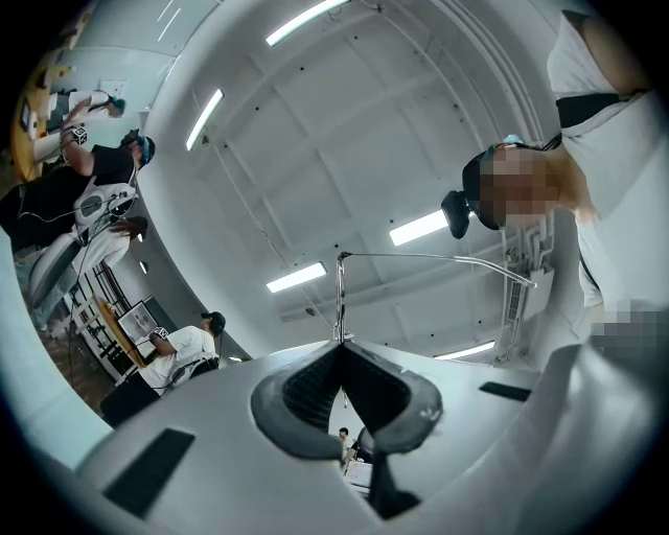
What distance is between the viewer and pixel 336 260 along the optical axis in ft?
9.796

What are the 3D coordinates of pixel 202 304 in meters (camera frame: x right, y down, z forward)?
(-2.591, 0.765, 2.436)

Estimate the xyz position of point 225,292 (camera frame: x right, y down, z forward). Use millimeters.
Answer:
(-2390, 582, 2926)

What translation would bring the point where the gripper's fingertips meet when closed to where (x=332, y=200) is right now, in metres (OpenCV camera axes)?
(-0.088, -1.137, 2.419)

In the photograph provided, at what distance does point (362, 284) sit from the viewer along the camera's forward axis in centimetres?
306.5

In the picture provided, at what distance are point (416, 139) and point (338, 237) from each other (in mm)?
2007

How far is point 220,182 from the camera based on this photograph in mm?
2802

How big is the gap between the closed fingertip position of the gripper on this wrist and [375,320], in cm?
342.8

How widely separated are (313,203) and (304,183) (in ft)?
1.225

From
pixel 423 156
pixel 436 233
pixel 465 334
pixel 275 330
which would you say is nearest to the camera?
pixel 423 156

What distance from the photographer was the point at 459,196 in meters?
0.262

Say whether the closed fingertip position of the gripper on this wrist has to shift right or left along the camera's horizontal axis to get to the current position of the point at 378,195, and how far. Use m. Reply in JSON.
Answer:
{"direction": "right", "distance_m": 0.634}

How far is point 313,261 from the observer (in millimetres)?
3114

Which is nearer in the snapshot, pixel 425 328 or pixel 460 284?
pixel 460 284

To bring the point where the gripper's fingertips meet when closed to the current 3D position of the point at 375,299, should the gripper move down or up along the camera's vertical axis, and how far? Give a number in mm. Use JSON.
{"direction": "down", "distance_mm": 632}

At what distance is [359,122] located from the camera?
1871 millimetres

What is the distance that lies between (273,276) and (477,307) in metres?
4.461

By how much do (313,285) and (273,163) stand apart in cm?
253.5

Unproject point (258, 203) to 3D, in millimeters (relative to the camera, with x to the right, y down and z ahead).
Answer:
(-1586, -1239, 2868)

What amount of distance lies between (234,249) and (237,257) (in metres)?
0.213

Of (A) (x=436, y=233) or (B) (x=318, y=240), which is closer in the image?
(A) (x=436, y=233)

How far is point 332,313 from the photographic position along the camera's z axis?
331.3 centimetres

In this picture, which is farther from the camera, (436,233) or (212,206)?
(212,206)

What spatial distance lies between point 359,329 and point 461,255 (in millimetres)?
2592

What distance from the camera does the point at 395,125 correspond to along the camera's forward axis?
5.805 feet

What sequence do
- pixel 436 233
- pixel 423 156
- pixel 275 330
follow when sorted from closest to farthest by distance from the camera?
1. pixel 423 156
2. pixel 436 233
3. pixel 275 330

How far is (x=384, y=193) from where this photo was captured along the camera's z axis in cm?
227.5
